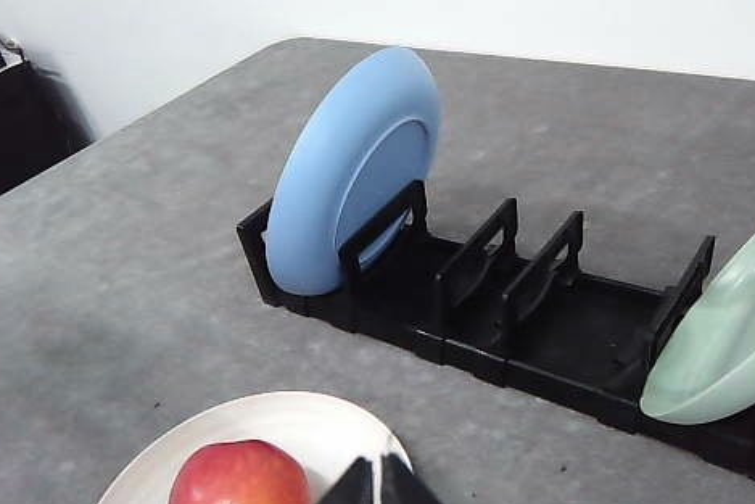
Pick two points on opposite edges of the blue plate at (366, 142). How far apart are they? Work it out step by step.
True size ≈ 18.1 cm
Opposite edges: (269, 270), (427, 71)
Apparent size = √((427 - 269)² + (270 - 71)²) = 254 px
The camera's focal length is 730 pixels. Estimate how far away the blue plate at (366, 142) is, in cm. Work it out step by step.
Distance from the camera = focal length · true size / apparent size = 730 · 18.1 / 254 = 52.0 cm
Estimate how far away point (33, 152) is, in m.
1.75
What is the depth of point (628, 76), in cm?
81.0
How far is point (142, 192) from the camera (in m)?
0.83
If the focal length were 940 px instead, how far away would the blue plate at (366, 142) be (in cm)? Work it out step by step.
Distance from the camera = focal length · true size / apparent size = 940 · 18.1 / 254 = 67.0 cm
